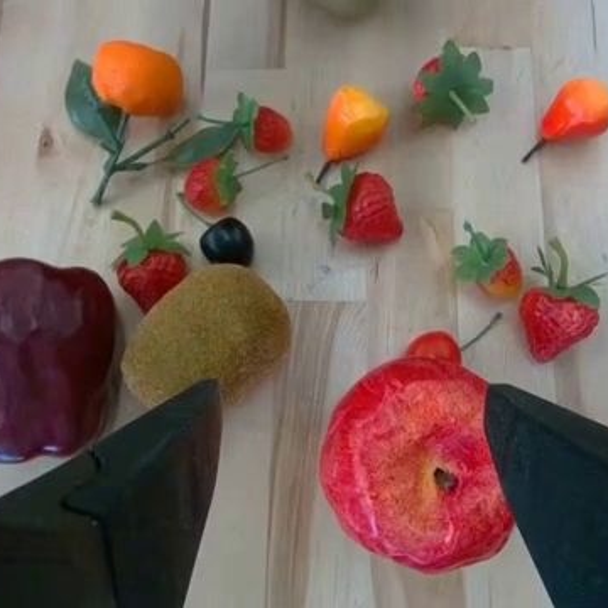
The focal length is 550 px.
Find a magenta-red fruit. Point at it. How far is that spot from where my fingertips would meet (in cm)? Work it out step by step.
Where the fingertips would meet: at (356, 405), depth ≈ 11.0 cm
Magenta-red fruit: at (418, 460), depth ≈ 18.4 cm
Forward = object depth − fingertip depth = 18.4 − 11.0 = 7.4 cm
Right of the fingertips ≈ 2.8 cm
Down from the fingertips ≈ 3.2 cm
Distance = √(forward² + right² + down²) = √(7.4² + 2.8² + 3.2²) = 8.5 cm
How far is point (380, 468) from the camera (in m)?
0.185
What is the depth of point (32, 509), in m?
0.059
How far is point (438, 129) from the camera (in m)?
0.281
